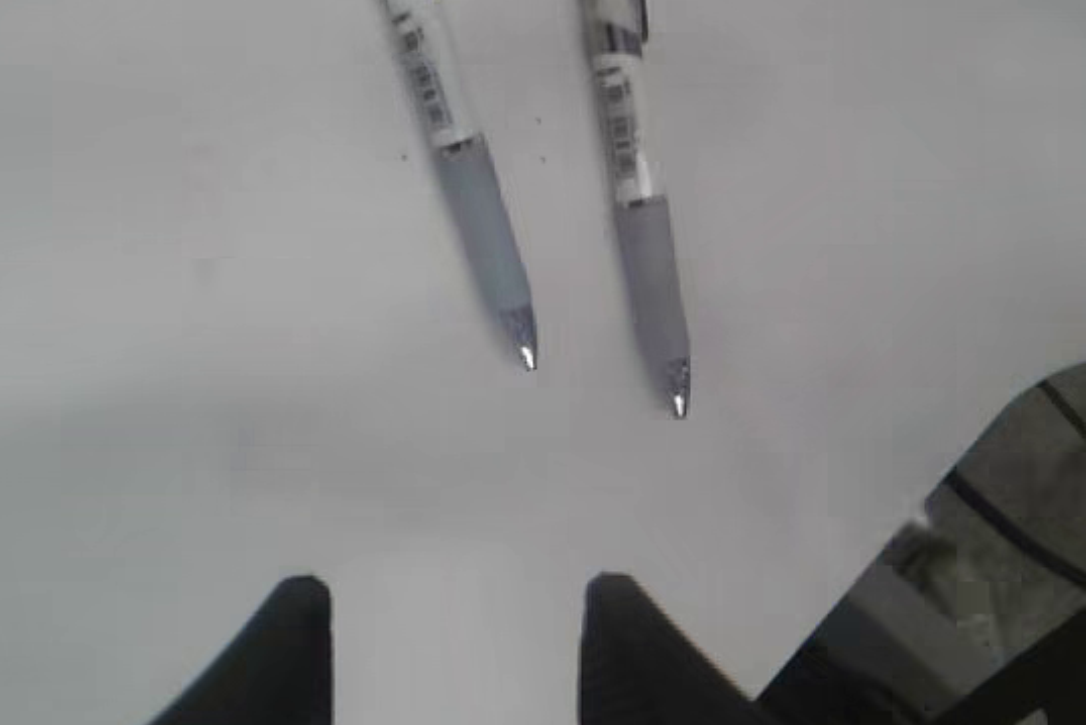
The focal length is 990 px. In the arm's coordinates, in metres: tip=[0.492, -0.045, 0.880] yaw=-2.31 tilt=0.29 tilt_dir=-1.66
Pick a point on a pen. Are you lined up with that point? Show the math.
Pen: pixel (483, 196)
Where the gripper would land: (341, 429)
Offset right in the image: about 0.031 m
Offset up in the image: about 0.053 m
Image right, in the arm's axes = (cos(yaw), sin(yaw)) = (cos(-2.31), sin(-2.31)) = (-0.674, -0.739)
Image up, in the arm's axes = (-sin(yaw), cos(yaw)) = (0.739, -0.674)
Move = offset right * image right + offset up * image up = 0.031 * (-0.674, -0.739) + 0.053 * (0.739, -0.674) = (0.018, -0.059) m
Target = tip + move = (0.492, -0.045) + (0.018, -0.059) = (0.510, -0.104) m
Distance to move = sqrt(0.018^2 + (-0.059)^2) = 0.062 m
Lined up (within 0.02 m)? 0.062 >= 0.02, so no
